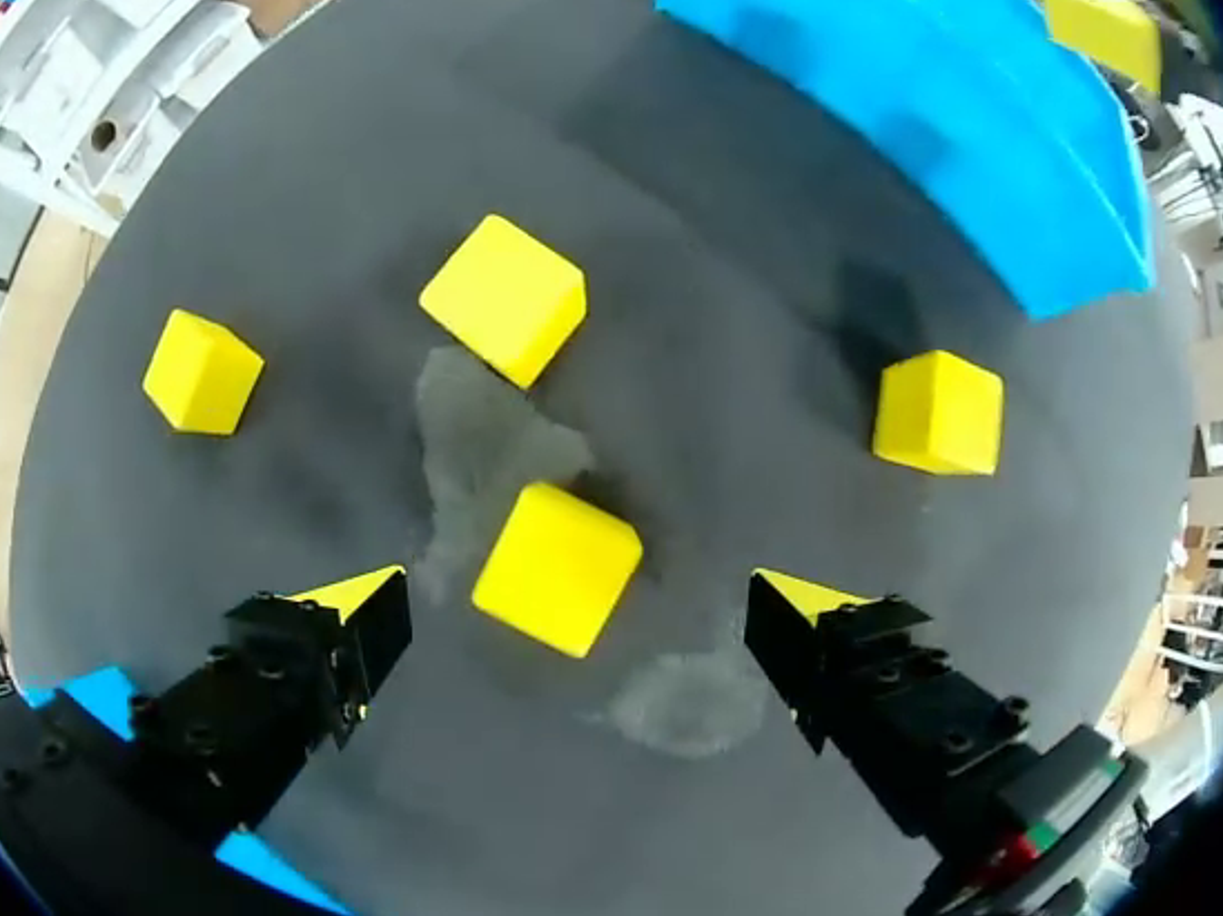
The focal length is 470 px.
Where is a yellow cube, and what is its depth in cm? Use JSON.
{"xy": [506, 295], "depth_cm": 10.9}
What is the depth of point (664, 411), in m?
0.14
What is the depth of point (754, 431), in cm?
13.3
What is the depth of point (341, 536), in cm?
13.2
